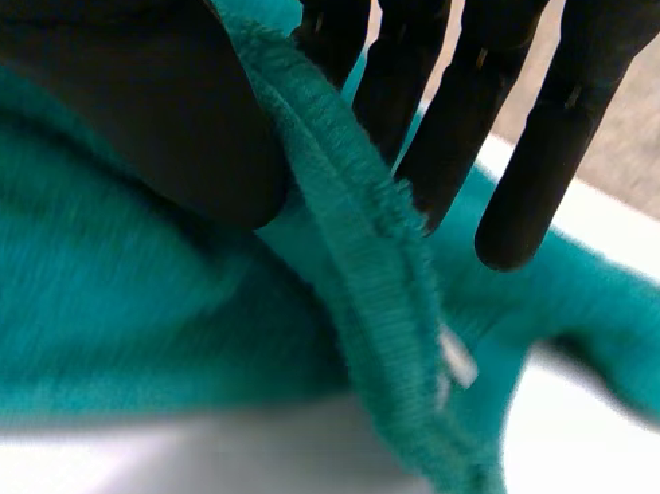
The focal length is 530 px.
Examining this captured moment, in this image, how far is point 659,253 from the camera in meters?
0.411

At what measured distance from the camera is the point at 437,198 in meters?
0.140

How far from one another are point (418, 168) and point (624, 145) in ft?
1.598

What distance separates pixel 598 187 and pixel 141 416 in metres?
0.552

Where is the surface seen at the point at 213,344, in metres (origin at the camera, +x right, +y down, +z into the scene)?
(-0.029, 0.024, 0.131)

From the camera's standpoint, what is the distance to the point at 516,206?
0.133 m

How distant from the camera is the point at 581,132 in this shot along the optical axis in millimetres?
127

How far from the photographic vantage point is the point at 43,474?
0.102 m

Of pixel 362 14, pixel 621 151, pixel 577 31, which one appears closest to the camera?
pixel 577 31

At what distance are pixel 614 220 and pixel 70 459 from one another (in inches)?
18.21

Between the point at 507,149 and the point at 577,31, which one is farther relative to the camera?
the point at 507,149

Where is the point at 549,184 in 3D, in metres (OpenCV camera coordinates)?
(0.054, -0.016, 0.130)

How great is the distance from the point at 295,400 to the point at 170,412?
0.103 feet

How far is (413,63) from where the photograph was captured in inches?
5.54

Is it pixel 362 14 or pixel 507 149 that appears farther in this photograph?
pixel 507 149

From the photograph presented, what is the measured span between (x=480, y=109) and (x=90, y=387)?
115 mm

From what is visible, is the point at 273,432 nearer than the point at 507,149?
Yes

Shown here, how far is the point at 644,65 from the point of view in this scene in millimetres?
508

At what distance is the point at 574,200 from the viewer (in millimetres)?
461

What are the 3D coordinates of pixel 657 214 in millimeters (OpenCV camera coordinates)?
(333, -34, 525)

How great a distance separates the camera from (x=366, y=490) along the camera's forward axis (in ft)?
0.398

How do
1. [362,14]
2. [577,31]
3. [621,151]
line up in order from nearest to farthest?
[577,31]
[362,14]
[621,151]
